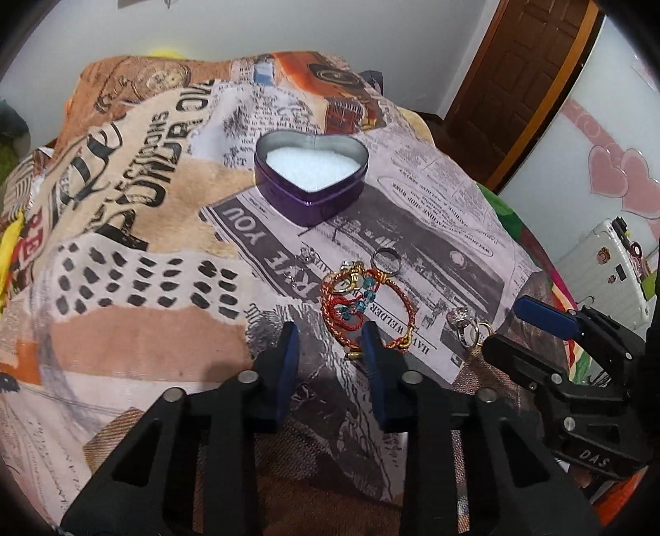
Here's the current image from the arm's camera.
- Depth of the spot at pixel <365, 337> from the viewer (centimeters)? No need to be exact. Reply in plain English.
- The camera is 11 cm from the spot at pixel <365, 337>.
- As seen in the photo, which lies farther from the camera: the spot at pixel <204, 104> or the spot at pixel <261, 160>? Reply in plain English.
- Farther: the spot at pixel <204, 104>
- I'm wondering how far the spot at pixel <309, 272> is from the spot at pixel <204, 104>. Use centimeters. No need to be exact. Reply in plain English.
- I get 25 cm.
